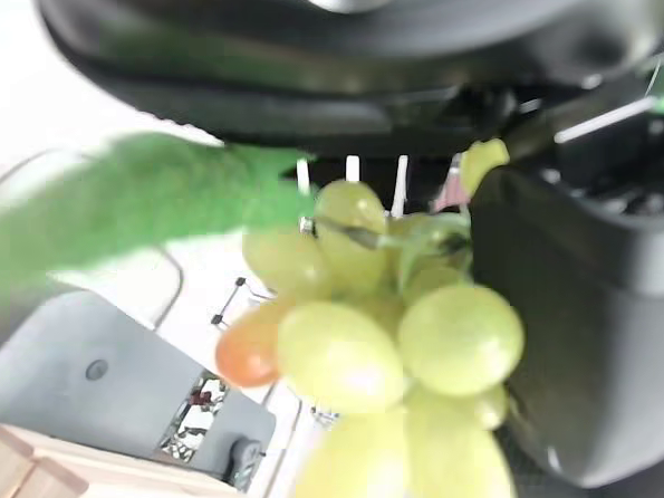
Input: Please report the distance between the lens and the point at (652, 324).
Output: About 0.053 m.
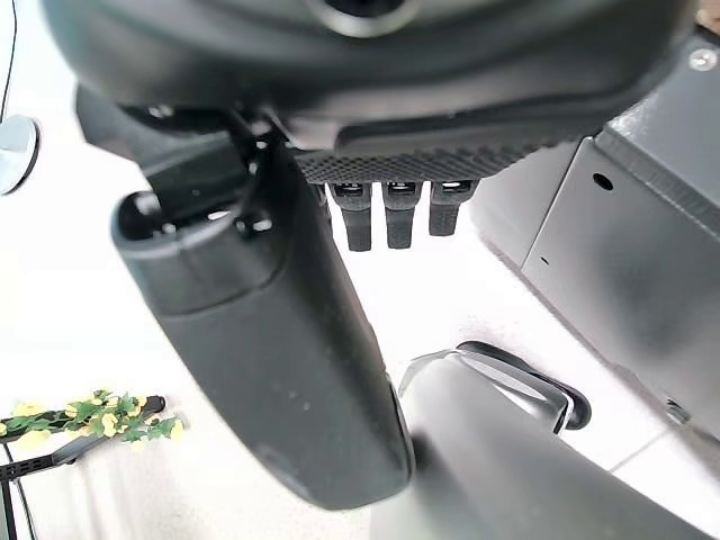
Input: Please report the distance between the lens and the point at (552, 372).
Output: About 0.494 m.
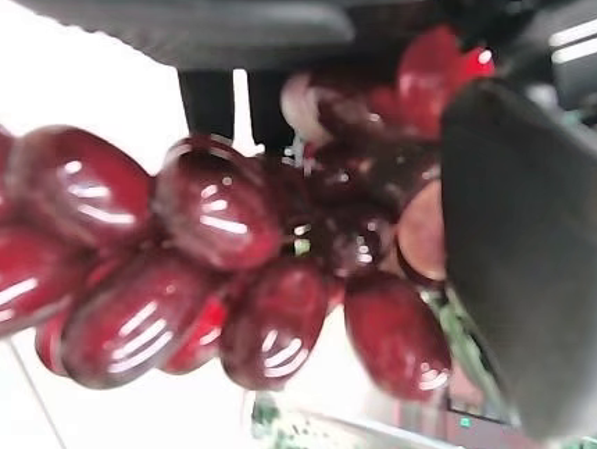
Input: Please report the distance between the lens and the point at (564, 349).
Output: About 0.063 m.
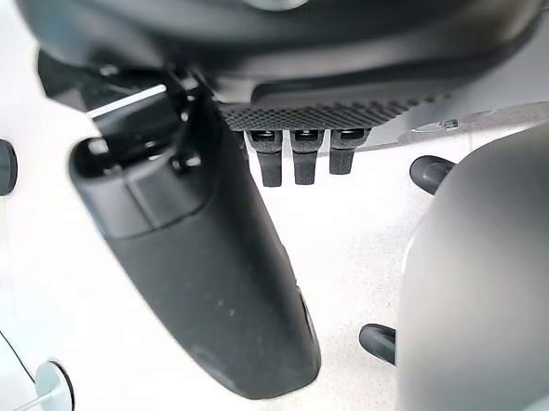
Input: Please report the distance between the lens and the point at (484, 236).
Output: About 0.098 m.
